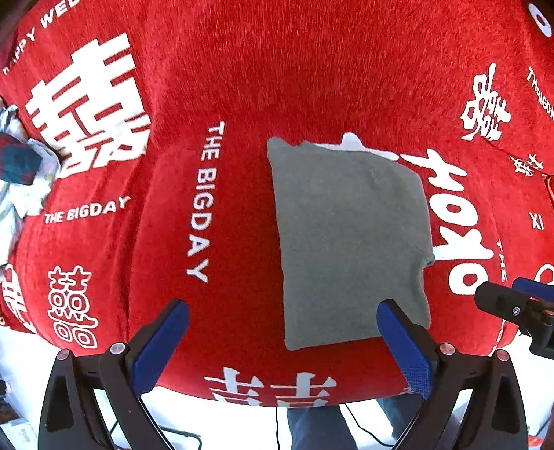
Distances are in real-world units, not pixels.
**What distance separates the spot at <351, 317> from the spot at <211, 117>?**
0.381 m

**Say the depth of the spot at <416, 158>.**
Close to 0.356 m.

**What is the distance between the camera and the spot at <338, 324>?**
Roughly 0.228 m from the viewpoint.

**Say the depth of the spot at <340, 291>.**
Looks like 0.237 m.

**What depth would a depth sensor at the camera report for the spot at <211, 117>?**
Looks like 0.361 m.

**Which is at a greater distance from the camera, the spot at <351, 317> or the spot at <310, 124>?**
The spot at <310, 124>, it's more distant.

